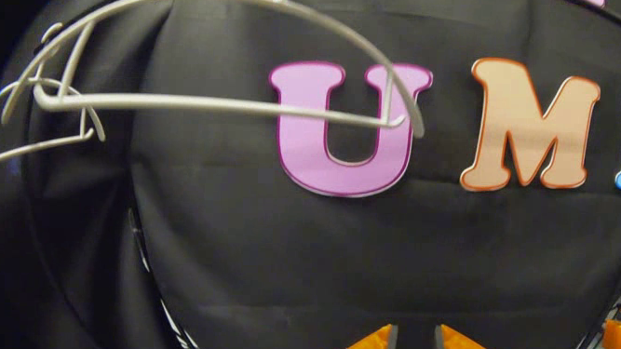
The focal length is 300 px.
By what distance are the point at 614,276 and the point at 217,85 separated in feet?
3.735

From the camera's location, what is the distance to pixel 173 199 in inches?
25.22

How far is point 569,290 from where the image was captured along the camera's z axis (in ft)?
1.642

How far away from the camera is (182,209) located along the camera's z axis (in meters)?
0.644

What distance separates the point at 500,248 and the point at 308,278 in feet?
1.438

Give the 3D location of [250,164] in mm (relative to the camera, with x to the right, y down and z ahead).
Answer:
(-127, -25, 620)

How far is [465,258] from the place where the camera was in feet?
1.805

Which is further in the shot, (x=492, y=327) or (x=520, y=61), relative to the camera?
(x=492, y=327)

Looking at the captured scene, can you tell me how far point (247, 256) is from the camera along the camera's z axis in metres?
0.648

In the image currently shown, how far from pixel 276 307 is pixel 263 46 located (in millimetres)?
661

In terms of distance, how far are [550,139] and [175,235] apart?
86.9 cm

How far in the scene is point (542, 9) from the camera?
0.405 metres

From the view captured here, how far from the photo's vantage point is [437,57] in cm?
49.1

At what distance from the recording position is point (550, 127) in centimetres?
44.4

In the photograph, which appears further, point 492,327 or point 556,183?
point 492,327

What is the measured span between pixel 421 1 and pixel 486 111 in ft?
0.967

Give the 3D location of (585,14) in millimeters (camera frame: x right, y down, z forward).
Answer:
(570, -469, 374)

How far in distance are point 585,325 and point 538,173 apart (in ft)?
1.938

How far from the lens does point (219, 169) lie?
62.6cm

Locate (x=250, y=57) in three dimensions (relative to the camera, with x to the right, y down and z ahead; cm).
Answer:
(-14.7, -27.7, 59.1)
